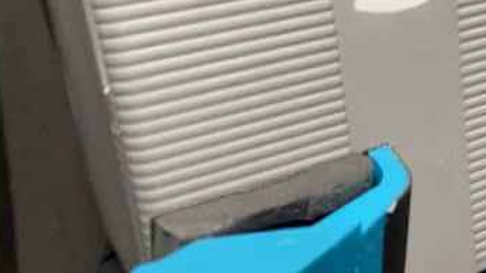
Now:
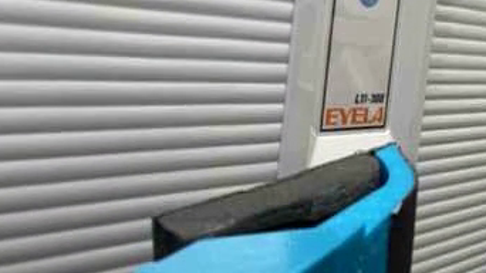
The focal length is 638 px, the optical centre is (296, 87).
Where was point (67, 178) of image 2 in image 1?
[194, 23]
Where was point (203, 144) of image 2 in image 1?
out of view
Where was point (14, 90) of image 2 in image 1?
out of view
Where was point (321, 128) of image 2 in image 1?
out of view
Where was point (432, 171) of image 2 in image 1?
out of view
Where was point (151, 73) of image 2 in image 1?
out of view
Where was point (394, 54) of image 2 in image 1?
out of view
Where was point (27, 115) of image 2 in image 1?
out of view
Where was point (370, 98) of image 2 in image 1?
out of view
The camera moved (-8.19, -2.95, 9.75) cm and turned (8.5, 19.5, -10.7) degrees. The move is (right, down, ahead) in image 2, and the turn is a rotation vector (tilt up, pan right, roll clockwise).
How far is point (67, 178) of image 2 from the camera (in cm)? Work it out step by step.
In image 1: (194, 23)
Lens distortion: small
With the camera's turn undone = (194, 23) rotated by (-8.5, -19.5, 10.7) degrees = (-42, 74)
Disparity in x = -42 - 67 = -109 px
Pixels from centre = -42 - 296 = -338 px
Depth = (focal length * move right - pixels from centre * move ahead) / disparity = (638 * (-8.19) - (-338) * 9.75) / (-109) = (-5225.22 - (-3295.5)) / (-109) = -1929.72 / (-109) = 17.7 cm
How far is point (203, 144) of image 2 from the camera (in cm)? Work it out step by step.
In image 1: out of view, so can't triangulate
Depth by eye ≈ 19.8 cm
